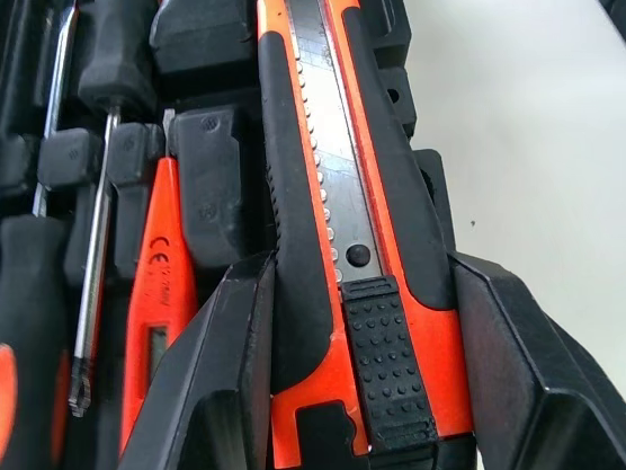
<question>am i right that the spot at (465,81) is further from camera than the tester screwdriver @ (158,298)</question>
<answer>Yes.</answer>
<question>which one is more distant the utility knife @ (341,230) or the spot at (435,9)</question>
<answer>The spot at (435,9).</answer>
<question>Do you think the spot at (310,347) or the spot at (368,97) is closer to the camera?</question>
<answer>The spot at (310,347).</answer>
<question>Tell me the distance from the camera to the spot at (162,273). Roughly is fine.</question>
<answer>121mm.</answer>
